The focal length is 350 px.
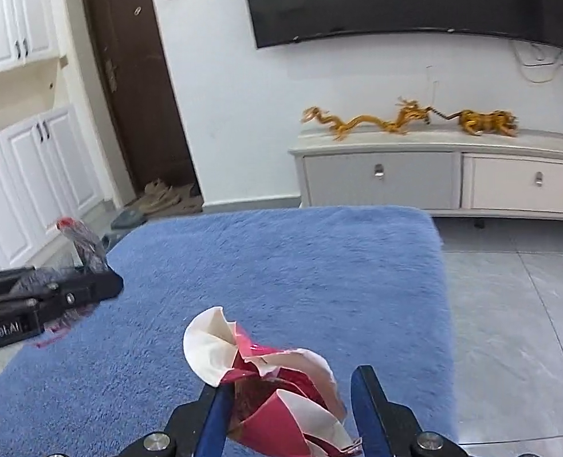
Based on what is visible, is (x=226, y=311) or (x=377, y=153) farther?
(x=377, y=153)

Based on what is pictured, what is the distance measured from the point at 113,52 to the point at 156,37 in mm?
415

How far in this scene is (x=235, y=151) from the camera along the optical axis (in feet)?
5.65

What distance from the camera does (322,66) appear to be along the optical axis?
1.41m

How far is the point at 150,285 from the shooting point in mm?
512

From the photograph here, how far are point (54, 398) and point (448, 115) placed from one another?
158.0 centimetres

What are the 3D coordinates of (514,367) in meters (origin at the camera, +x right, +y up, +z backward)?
(0.625, -0.345, -0.734)

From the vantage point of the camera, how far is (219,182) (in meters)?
1.84

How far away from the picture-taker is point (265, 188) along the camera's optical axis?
1779 mm

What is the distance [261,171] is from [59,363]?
1.44 m

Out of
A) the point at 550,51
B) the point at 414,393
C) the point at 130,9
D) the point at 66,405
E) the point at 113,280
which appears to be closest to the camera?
the point at 113,280

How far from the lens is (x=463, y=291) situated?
3.438 ft

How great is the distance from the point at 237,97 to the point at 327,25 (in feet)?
1.77

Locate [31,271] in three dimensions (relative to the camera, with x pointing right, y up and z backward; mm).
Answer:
(-179, -23, -204)

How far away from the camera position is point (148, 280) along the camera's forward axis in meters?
0.53

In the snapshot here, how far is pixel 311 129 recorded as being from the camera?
61.18 inches

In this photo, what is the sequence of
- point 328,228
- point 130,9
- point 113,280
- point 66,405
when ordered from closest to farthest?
1. point 113,280
2. point 66,405
3. point 328,228
4. point 130,9

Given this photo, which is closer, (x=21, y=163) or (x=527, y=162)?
(x=527, y=162)

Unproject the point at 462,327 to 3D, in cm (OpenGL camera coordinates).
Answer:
(53.3, -27.4, -90.6)

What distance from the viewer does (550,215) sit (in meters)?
1.14

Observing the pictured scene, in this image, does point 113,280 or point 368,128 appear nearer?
point 113,280

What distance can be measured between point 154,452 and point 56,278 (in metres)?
0.17

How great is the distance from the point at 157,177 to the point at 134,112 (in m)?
0.56
